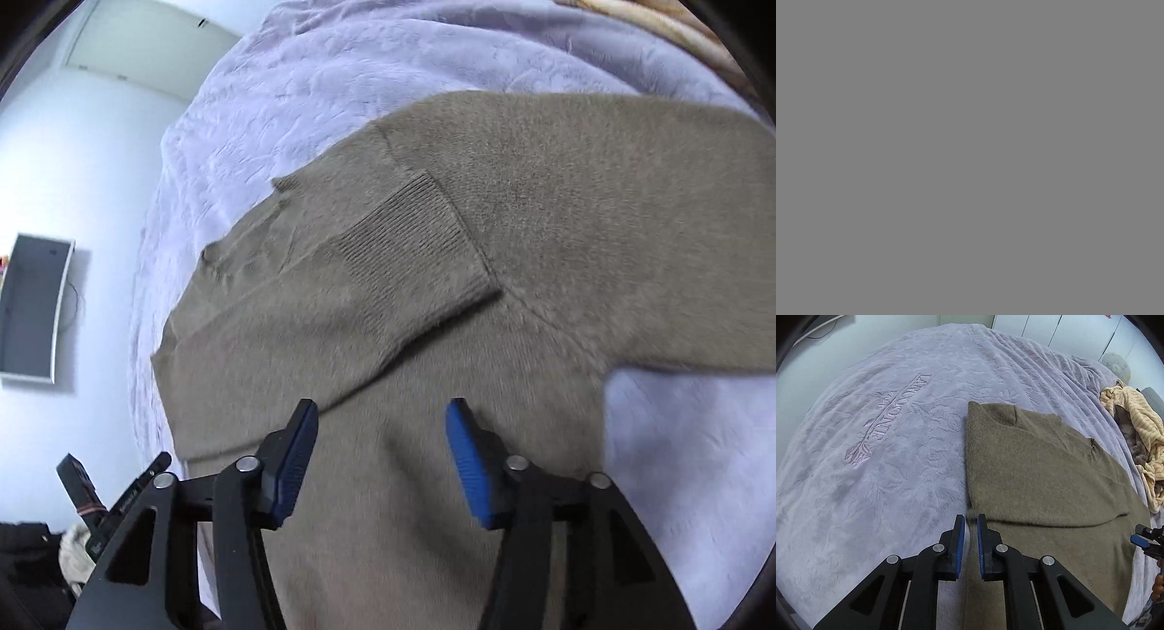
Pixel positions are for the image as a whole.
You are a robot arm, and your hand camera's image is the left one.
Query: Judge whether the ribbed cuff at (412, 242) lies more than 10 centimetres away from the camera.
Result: yes
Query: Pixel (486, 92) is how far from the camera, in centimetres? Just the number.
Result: 12.8
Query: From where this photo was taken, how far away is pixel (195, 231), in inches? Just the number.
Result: 13.4
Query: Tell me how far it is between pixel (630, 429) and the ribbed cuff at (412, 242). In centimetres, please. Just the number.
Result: 14.0
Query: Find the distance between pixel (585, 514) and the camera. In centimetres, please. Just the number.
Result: 5.5
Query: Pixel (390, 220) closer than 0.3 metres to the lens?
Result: yes
